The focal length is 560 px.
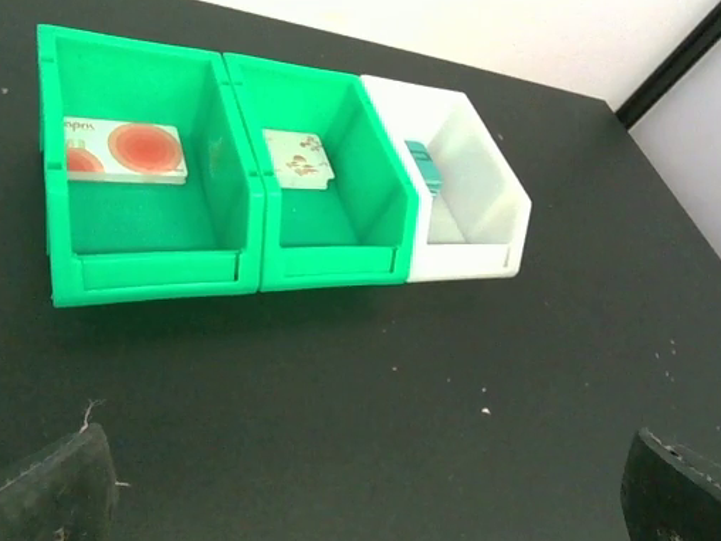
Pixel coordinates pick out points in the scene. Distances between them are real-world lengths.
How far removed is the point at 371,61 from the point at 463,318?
13.85 inches

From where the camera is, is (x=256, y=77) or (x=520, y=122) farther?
(x=520, y=122)

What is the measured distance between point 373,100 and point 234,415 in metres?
0.274

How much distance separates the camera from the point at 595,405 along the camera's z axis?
1.563 feet

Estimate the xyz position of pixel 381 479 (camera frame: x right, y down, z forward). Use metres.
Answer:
(0.013, 0.134, 0.357)

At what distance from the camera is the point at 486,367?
1.473 ft

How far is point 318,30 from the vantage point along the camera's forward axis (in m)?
0.654

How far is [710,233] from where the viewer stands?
0.815 metres

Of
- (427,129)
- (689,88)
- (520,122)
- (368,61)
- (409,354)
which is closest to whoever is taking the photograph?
(409,354)

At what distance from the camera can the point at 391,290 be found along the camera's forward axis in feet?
1.497

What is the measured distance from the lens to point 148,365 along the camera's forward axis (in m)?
0.338

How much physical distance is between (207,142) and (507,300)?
0.291 meters

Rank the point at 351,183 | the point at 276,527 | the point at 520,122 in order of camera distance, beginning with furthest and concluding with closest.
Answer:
1. the point at 520,122
2. the point at 351,183
3. the point at 276,527

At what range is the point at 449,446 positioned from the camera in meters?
0.392

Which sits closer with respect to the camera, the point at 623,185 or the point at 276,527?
the point at 276,527

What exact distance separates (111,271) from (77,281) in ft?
0.060

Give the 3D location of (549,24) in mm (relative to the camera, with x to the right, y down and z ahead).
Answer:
(263, -341, 769)

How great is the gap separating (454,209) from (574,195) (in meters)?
0.218

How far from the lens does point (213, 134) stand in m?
0.402

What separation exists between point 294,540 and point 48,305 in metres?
0.200

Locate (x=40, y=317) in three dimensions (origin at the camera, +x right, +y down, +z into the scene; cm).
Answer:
(-18.9, 2.8, 32.8)

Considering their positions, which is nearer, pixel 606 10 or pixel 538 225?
pixel 538 225

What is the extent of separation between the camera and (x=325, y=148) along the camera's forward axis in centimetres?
50.5
